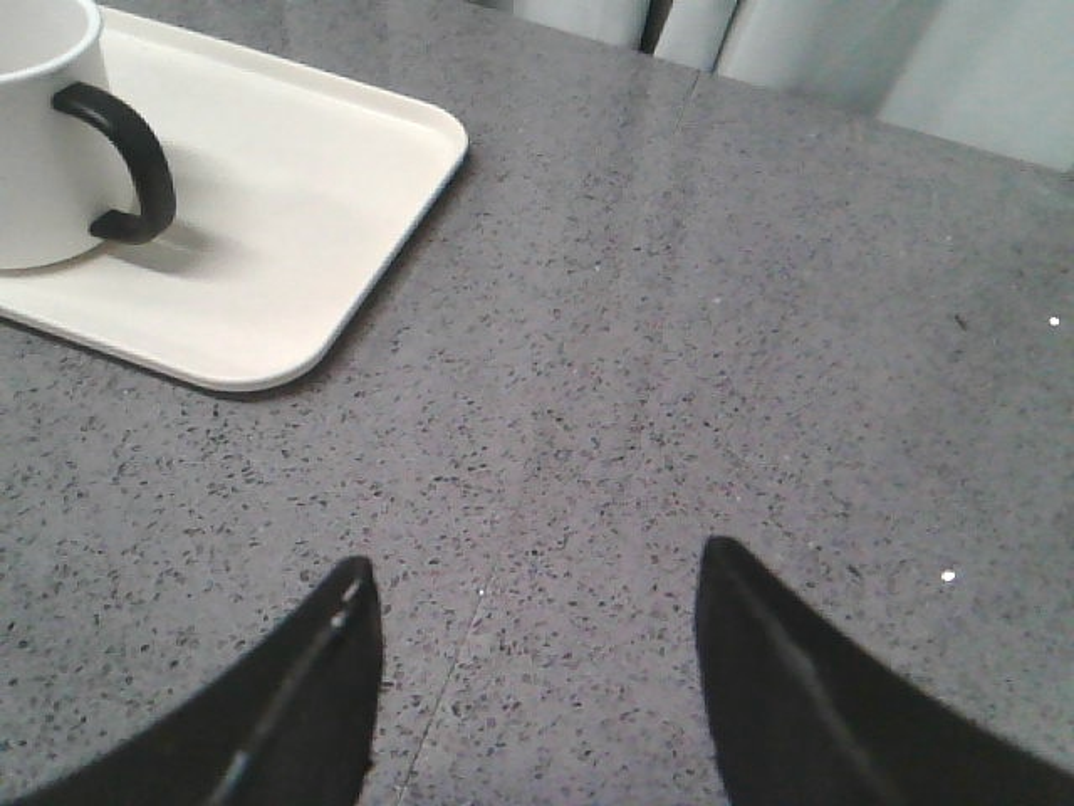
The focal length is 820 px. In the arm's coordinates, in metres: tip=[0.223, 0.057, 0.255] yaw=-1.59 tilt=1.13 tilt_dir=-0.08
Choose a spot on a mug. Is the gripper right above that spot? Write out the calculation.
Mug: at (76, 146)
Going straight down, the gripper lands: below the image
Gap right in the image ≈ -0.163 m
Gap up in the image ≈ 0.220 m
Image right, in the arm's axes = (cos(yaw), sin(yaw)) = (cos(-1.59), sin(-1.59)) = (-0.019, -1.000)
Image up, in the arm's axes = (-sin(yaw), cos(yaw)) = (1.000, -0.019)
Move = gap right × image right + gap up × image up = -0.163 × (-0.019, -1.000) + 0.220 × (1.000, -0.019) = (0.223, 0.159) m
New position = tip + move = (0.223, 0.057) + (0.223, 0.159) = (0.446, 0.216) m
Distance to move = √(0.223² + 0.159²) = 0.274 m
Lined up (within 0.02 m)? 0.274 ≥ 0.02, so no
